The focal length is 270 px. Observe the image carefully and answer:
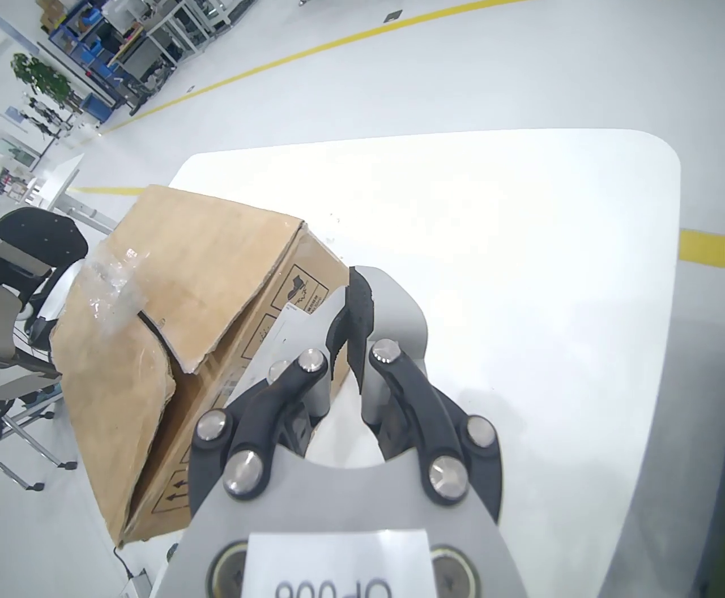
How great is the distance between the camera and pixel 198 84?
10.157ft

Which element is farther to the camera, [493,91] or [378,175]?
[493,91]

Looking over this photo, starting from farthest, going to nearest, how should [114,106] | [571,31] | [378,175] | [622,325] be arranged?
[114,106] > [571,31] > [378,175] > [622,325]

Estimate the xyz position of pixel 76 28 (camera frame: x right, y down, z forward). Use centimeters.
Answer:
(-391.3, -376.8, 333.6)

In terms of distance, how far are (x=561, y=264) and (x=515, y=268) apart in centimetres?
3.9

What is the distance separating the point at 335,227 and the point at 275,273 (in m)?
0.232

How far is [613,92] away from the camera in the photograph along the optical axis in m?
0.900

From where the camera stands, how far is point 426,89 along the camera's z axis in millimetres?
1347

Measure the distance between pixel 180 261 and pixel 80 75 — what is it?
6.142 meters

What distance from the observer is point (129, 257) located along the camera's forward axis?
0.927ft

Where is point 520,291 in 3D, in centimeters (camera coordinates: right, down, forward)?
(16.1, 0.2, 25.2)

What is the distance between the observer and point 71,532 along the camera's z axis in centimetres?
123.7

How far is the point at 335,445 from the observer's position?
0.276 m

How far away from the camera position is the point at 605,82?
92.7 centimetres

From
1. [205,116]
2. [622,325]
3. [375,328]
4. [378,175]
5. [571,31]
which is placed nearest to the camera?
[375,328]

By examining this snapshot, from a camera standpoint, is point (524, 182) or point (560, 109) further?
point (560, 109)

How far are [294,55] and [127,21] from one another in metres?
3.278

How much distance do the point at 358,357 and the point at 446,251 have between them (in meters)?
0.231

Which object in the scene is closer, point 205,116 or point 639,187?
point 639,187

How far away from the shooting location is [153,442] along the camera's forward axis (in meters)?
0.169

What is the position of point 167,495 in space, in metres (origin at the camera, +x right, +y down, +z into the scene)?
(-0.117, 0.132, 0.166)

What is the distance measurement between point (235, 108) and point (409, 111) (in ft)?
5.728

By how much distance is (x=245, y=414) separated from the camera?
70 mm
